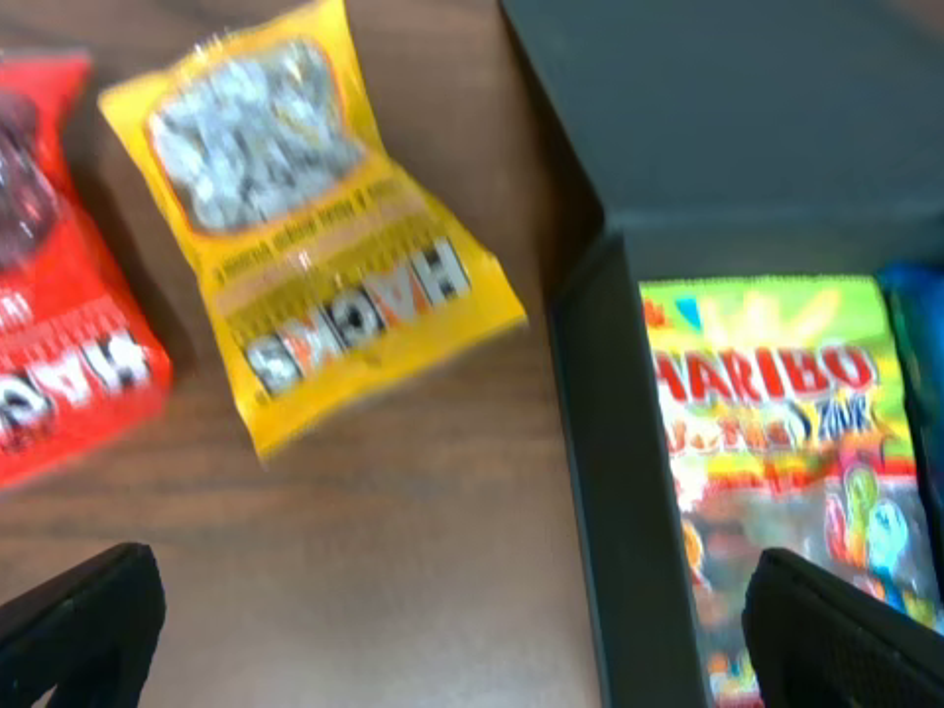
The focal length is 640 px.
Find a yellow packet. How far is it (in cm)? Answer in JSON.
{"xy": [354, 288], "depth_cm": 23.9}
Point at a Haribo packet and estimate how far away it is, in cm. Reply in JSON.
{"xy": [773, 362], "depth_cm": 25.1}
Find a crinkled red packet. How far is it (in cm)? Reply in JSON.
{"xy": [8, 366], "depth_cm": 21.7}
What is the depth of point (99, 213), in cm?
26.2
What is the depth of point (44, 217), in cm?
22.3
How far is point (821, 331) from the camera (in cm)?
25.8
